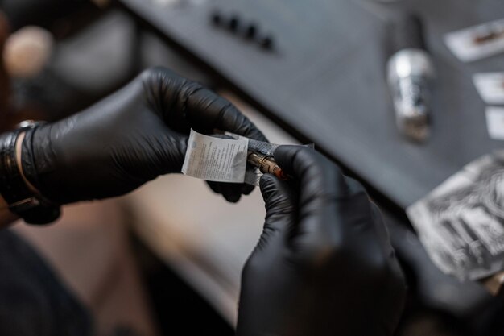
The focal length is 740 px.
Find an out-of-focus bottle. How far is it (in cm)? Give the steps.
Position in the image: (411, 79)
Endpoints: (408, 14), (415, 140)
Span in pixels = √((415 − 408)² + (140 − 14)²) = 126 px
True span ≈ 11.9 cm
Depth = focal length × true span ÷ span in pixels = 740 × 11.9 ÷ 126 = 69.9 cm
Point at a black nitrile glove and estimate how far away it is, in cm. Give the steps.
Position in the image: (128, 140)
Endpoints: (24, 169), (234, 109)
Span in pixels = √((234 − 24)² + (169 − 109)²) = 218 px
True span ≈ 17.8 cm
Depth = focal length × true span ÷ span in pixels = 740 × 17.8 ÷ 218 = 60.4 cm
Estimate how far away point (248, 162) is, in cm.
55.4
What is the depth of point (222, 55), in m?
0.756
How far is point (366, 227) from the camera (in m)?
0.504
